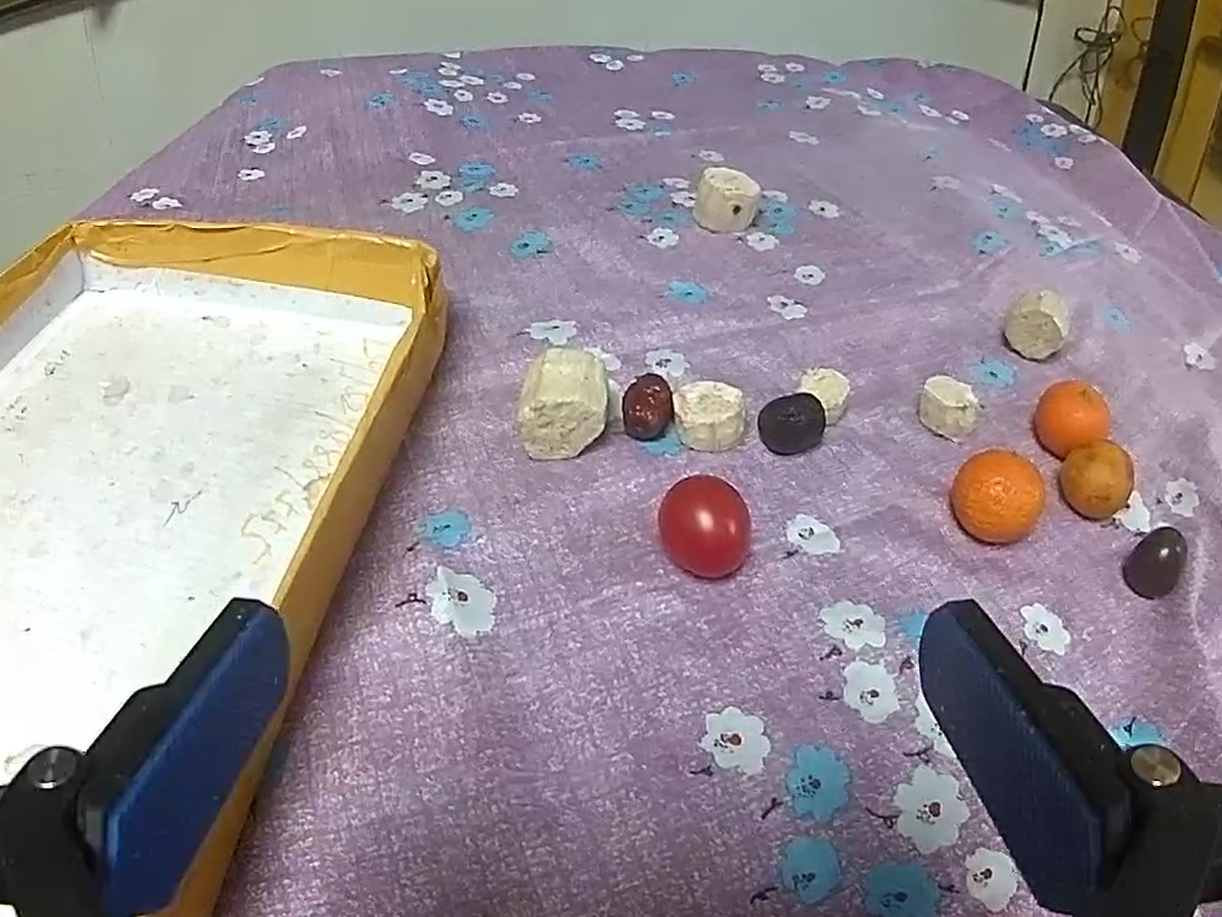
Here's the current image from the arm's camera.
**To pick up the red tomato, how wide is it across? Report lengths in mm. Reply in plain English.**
I'd say 28 mm.

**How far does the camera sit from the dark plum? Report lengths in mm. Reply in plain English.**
Around 211 mm.

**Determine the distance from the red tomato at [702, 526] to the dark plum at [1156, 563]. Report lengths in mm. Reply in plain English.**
Roughly 169 mm in a straight line.

